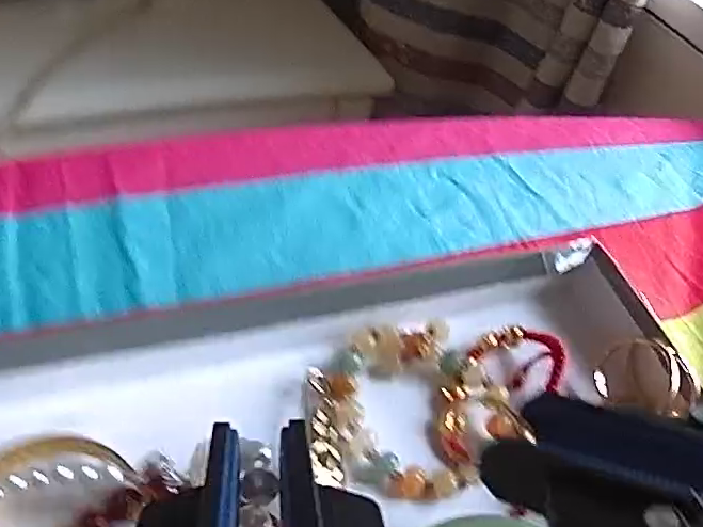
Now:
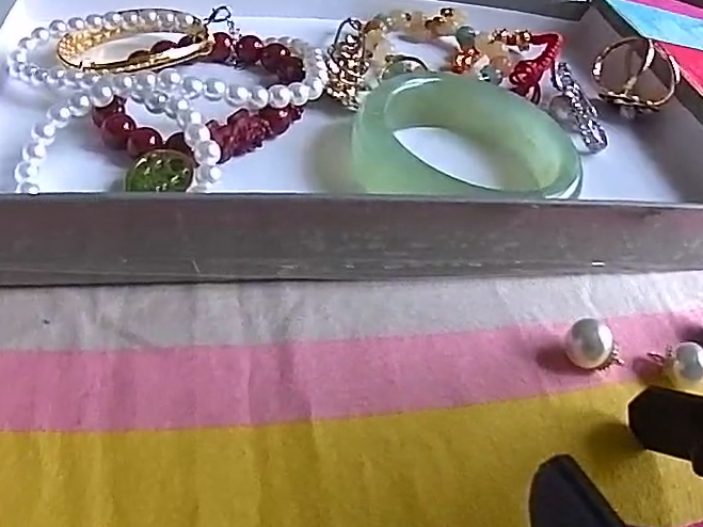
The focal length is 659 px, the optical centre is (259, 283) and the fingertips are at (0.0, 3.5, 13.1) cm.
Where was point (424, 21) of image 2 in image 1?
[395, 343]
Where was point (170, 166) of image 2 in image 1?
out of view
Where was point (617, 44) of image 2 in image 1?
[631, 348]
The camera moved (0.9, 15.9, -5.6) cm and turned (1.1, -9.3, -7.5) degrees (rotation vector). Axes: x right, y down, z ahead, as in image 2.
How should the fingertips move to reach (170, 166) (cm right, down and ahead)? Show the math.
Match in image 1: out of view, so can't triangulate
Depth ≈ 19.1 cm
Right of the camera = (x - centre x) × depth / focal length = (170 - 259) × 19.1 / 659 = -2.6 cm
Down from the camera = (y - centre y) × depth / focal length = (166 - 283) × 19.1 / 659 = -3.4 cm
Offset = (right, down, depth) - fingertips = (-2.6, -3.4, 19.1) - (0.0, 3.5, 13.1) = (-2.6, -6.9, 6.0) cm
Would closing now pinch that exact spot? no
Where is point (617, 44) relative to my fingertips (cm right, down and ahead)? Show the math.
Match in image 1: (631, 348)
Lens distortion: too large to triangulate
Depth ≈ 25.8 cm
Right of the camera ≈ 16.6 cm
Down from the camera ≈ -11.1 cm
Offset = (right, down, depth) - fingertips = (16.6, -11.1, 25.8) - (0.0, 3.5, 13.1) = (16.6, -14.6, 12.7) cm
Would closing now pinch that exact spot? no
